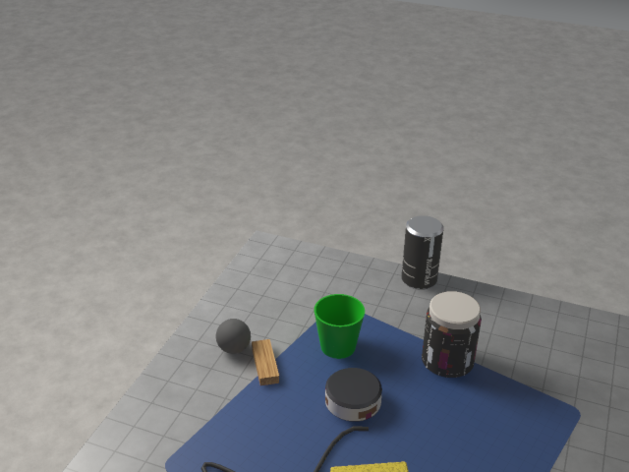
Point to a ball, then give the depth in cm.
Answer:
(233, 335), 126.6 cm

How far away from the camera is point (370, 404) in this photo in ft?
3.831

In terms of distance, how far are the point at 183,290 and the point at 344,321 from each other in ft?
5.169

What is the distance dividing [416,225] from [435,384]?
0.292m

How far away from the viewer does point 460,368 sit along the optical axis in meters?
1.242

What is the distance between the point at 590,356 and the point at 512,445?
0.824 feet

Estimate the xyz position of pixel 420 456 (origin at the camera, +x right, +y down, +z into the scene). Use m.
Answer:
(0.149, 0.312, 1.129)

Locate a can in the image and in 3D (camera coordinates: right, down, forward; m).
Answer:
(422, 252), at (0.188, 0.028, 1.394)

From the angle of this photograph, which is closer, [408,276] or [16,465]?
[408,276]

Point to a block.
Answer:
[265, 362]

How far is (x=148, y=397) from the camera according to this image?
3.998ft

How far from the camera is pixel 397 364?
1284 millimetres

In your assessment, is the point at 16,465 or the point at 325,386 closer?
the point at 325,386

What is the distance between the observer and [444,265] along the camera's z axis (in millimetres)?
2947

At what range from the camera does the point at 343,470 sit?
1.062 m

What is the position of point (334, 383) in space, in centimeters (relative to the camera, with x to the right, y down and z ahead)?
(3.0, 22.2, 119.7)

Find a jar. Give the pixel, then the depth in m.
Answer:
[451,334], 1.202 m

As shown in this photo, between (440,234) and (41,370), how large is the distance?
5.187 ft

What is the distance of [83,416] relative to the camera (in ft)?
7.618

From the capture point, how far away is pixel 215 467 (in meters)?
1.105
